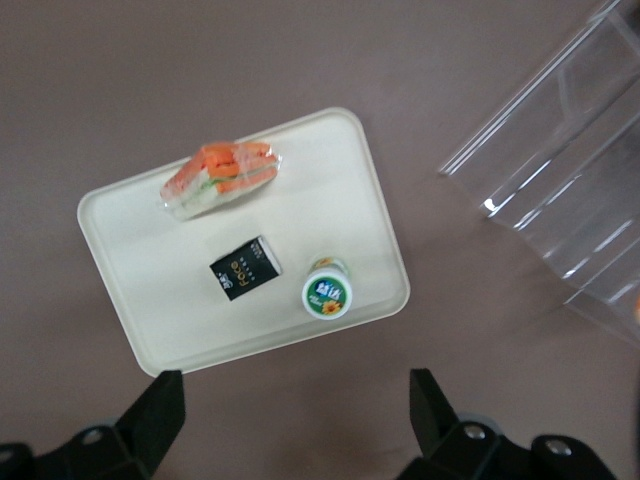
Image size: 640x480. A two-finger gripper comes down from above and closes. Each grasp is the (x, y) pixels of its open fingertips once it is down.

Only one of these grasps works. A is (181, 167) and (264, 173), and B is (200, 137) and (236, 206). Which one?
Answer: B

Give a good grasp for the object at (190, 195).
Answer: [[194, 148], [228, 204]]

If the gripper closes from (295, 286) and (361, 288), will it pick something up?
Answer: Yes

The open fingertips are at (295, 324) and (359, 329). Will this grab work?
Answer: No

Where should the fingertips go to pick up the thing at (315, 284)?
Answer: [[295, 283], [360, 293]]

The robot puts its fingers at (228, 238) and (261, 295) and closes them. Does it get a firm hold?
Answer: Yes

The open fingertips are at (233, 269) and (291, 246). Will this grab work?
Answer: No

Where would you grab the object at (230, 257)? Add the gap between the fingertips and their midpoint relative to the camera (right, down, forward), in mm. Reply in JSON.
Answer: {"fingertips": [[233, 240], [262, 290]], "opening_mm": 74, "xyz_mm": [-97, 32, 493]}

